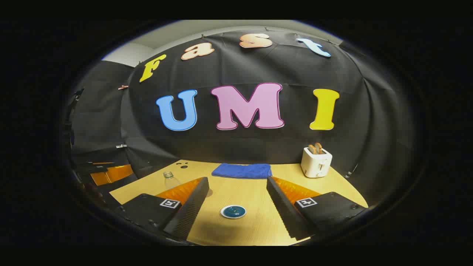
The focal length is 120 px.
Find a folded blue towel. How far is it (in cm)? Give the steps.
Pixel: (242, 170)
Opposite edges: (213, 170), (271, 171)
Span in the image = √((271 - 213)² + (171 - 170)²) = 58 px
Real span ≈ 36.4 cm
Depth = focal length × real span / span in the image = 120 × 36.4 / 58 = 75.3 cm
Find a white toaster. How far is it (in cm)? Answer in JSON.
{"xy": [316, 161], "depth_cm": 49.2}
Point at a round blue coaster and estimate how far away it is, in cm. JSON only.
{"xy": [233, 211], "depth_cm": 37.3}
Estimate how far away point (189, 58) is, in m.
0.632
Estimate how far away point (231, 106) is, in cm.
66.8
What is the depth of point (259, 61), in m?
0.563
